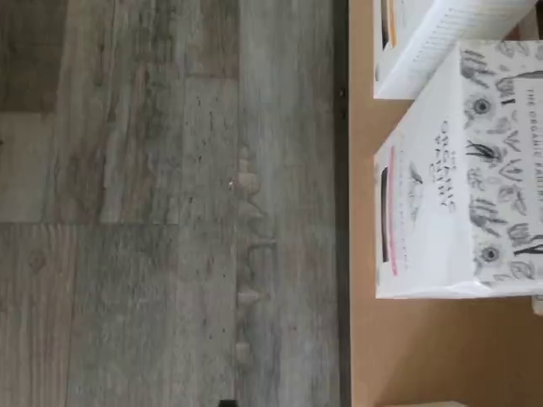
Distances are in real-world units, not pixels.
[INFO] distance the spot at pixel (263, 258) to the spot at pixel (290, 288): 3.8 cm
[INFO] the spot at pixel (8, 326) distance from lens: 44.8 cm
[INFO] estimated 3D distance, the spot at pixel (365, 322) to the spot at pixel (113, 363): 22.1 cm
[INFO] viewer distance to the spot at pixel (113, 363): 44.8 cm
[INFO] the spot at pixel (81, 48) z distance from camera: 50.8 cm
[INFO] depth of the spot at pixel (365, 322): 40.4 cm
